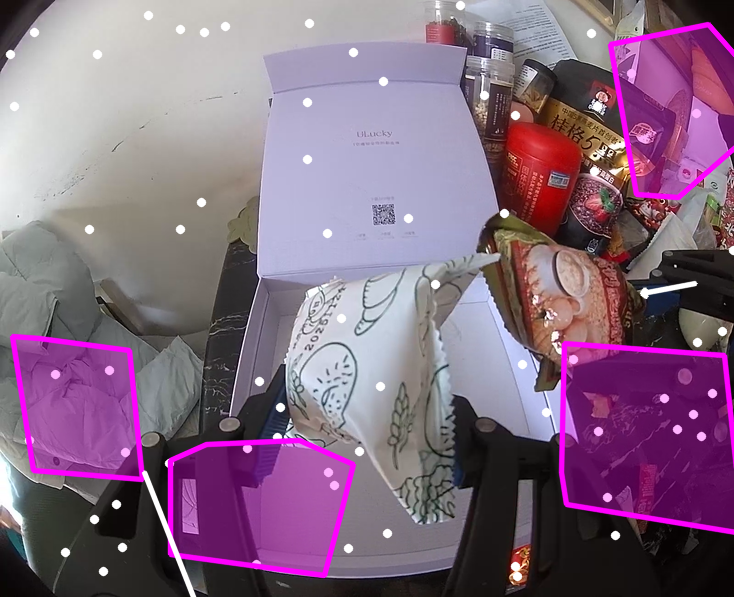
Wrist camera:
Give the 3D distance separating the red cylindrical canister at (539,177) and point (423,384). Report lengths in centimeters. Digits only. 30.2
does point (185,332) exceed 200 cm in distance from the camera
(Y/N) N
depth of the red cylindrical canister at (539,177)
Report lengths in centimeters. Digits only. 24.9
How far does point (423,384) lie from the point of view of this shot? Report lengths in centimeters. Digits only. 6.9
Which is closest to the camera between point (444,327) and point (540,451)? point (540,451)
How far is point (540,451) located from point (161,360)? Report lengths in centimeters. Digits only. 63.6
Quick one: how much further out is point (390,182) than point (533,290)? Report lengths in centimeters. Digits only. 15.2
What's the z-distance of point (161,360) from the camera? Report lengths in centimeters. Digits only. 47.9
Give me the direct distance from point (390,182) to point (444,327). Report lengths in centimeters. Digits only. 14.2
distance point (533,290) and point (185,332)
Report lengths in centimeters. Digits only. 81.7
